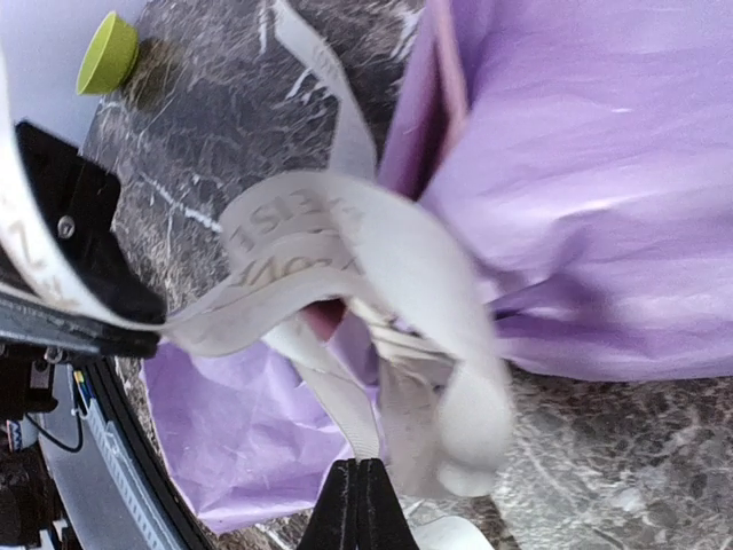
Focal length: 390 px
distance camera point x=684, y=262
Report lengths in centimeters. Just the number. 6
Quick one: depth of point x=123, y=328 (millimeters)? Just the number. 61
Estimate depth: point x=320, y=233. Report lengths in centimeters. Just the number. 9
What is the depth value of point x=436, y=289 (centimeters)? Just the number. 8
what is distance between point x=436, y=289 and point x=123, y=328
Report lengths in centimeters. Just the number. 6
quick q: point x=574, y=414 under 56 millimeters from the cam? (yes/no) no
